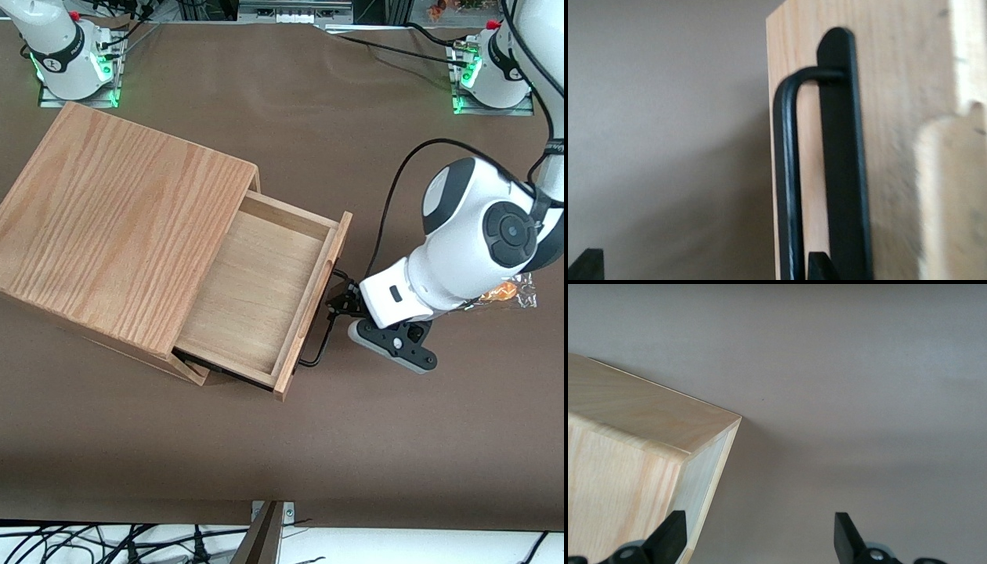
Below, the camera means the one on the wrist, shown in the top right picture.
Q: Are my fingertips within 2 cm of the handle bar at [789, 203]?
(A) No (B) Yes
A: (A)
